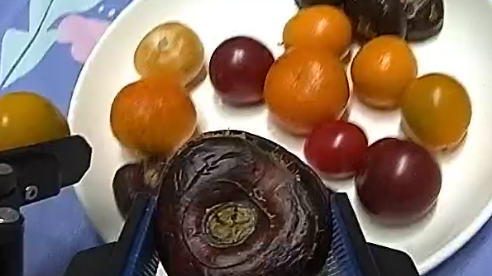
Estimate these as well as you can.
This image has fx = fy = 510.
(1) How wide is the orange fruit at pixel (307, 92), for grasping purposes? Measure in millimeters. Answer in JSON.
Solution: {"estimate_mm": 43}
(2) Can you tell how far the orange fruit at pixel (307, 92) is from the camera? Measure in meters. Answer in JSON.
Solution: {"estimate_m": 0.250}
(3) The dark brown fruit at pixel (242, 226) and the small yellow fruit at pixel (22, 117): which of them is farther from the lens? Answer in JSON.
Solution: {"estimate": "small yellow fruit"}
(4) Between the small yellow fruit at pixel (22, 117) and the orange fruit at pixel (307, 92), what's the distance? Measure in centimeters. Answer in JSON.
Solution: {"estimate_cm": 13.7}
